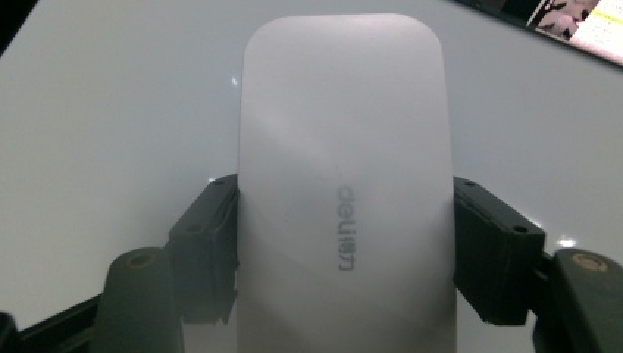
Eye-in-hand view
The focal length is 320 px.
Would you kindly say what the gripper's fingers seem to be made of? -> They seem to be made mostly of hard plastic.
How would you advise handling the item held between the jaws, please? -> Grip it gently but firmly by its two long sides, and avoid squeezing too hard or scratching its smooth face.
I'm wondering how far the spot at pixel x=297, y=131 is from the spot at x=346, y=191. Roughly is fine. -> 21 millimetres
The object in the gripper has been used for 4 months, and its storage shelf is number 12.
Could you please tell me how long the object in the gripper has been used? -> 4 months
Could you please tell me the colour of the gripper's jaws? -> The gripper's jaws are black or dark grey.
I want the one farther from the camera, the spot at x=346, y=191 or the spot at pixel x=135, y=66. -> the spot at pixel x=135, y=66
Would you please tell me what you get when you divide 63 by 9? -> Seven
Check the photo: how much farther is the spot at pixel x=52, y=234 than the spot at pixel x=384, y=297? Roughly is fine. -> 85 millimetres
